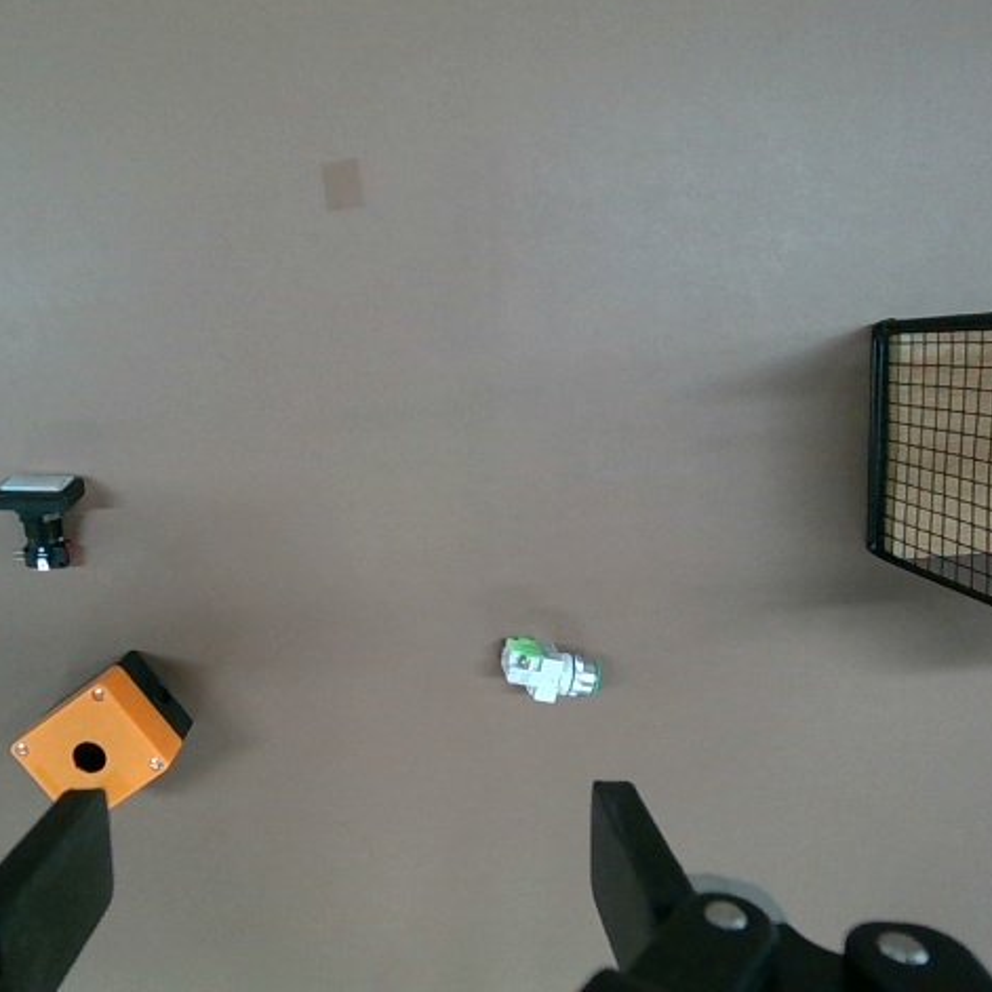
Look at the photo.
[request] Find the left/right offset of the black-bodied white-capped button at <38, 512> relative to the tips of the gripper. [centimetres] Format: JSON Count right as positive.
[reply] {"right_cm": -23}
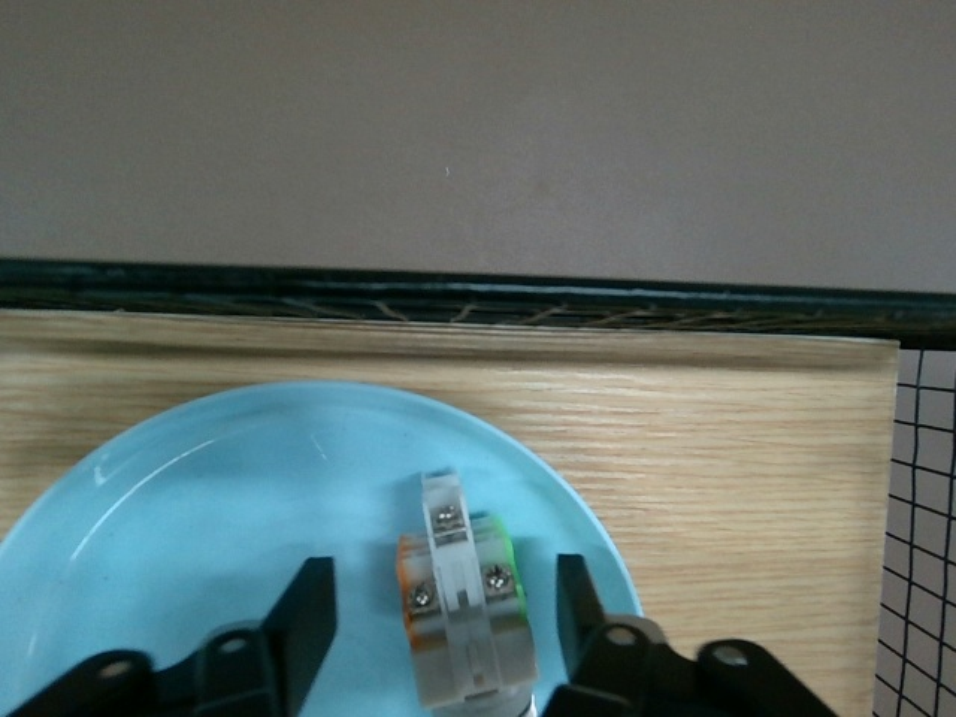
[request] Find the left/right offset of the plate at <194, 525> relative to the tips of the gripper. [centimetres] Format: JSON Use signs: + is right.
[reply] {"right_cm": -7}
